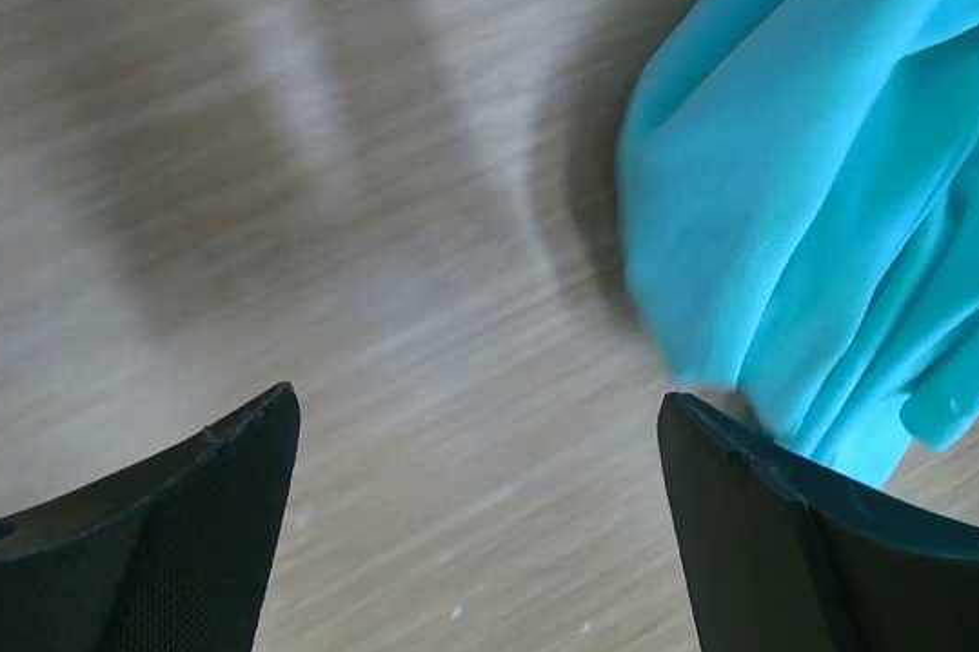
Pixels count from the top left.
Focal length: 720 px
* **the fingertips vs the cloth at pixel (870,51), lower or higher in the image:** lower
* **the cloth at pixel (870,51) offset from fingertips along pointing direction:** 0.056 m
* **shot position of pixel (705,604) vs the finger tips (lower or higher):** lower
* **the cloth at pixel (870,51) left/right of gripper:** right
